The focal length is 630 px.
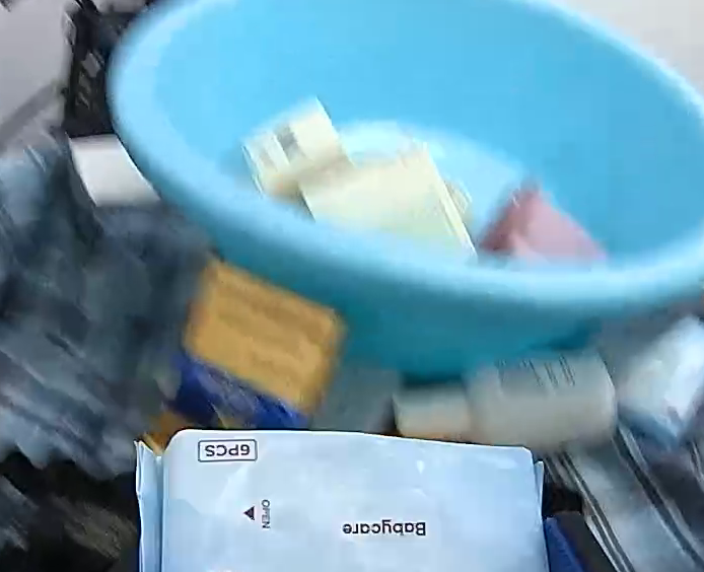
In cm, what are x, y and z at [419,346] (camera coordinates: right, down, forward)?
(2.7, 2.4, 25.0)

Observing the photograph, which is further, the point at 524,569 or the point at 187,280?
the point at 187,280

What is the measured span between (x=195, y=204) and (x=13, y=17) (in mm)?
1789

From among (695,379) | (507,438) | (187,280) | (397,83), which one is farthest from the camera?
(397,83)

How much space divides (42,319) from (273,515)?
236 millimetres

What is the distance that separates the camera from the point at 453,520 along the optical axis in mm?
105

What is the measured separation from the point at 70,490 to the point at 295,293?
4.04 inches

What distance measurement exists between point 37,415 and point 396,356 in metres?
0.151

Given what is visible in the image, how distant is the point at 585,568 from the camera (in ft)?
0.300

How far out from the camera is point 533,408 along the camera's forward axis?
240 mm

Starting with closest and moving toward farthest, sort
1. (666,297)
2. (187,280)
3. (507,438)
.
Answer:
(666,297) < (507,438) < (187,280)

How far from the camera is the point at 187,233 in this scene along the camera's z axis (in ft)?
1.242

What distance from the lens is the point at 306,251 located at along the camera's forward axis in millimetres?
182

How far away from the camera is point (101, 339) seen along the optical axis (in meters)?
0.290

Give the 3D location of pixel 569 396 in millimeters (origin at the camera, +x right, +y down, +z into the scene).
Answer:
(89, 43, 240)

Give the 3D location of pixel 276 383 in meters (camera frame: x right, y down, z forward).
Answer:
(-0.026, 0.033, 0.210)

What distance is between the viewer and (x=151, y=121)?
8.71 inches

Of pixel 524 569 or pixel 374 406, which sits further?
pixel 374 406

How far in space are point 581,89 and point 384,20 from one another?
0.447 ft

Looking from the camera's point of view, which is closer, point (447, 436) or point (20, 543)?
point (20, 543)

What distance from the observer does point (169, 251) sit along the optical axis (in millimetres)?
364

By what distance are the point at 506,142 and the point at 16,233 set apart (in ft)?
1.034

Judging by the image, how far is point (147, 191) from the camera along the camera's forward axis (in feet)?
1.409
